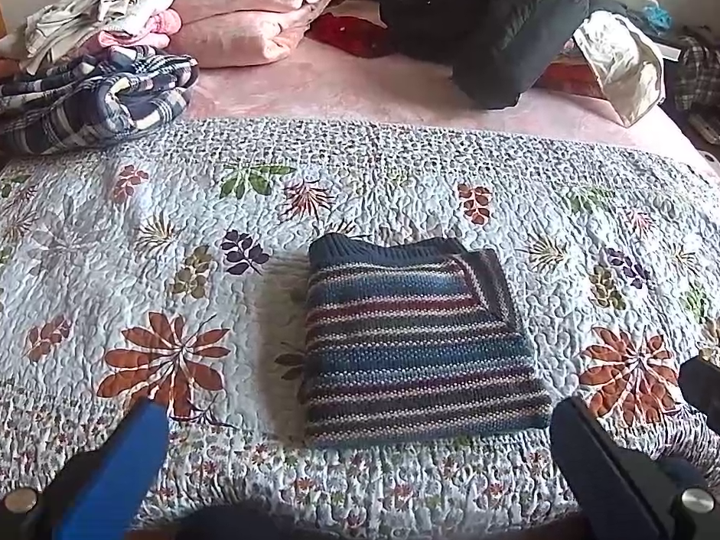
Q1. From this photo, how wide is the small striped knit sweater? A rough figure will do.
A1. 24cm

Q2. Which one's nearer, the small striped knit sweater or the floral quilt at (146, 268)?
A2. The small striped knit sweater

